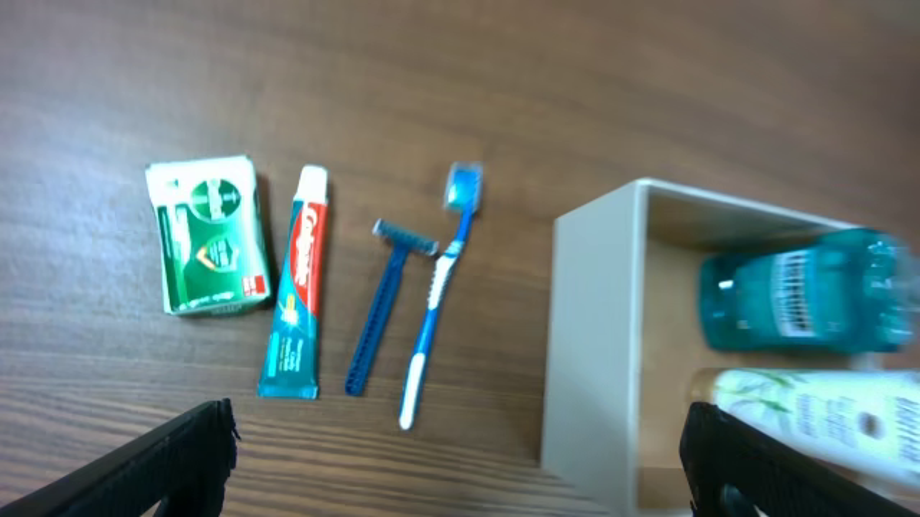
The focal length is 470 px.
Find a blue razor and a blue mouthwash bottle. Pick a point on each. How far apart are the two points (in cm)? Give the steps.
Blue razor: at (407, 241), depth ≈ 31.3 cm
Blue mouthwash bottle: at (815, 296), depth ≈ 29.5 cm
Gap across the image ≈ 26.5 cm
Depth gap = 31.3 - 29.5 = 1.8 cm
Distance = √(gap across the image² + depth gap²) = √(26.5² + 1.8²) = 26.6 cm
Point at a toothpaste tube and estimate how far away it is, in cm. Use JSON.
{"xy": [289, 371], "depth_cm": 28.4}
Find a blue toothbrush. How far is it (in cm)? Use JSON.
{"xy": [465, 180], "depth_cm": 33.7}
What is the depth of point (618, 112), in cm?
39.8
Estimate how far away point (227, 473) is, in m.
0.093
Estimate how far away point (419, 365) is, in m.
0.304
